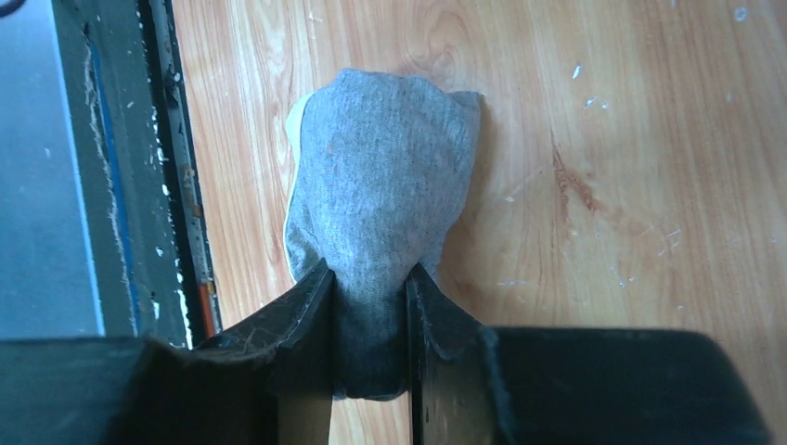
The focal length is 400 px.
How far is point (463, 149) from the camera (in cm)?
13.2
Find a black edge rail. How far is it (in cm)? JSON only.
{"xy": [177, 185], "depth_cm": 26.8}
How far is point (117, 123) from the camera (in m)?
0.286
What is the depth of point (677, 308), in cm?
11.7
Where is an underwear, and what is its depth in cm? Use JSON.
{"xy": [380, 177], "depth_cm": 12.1}
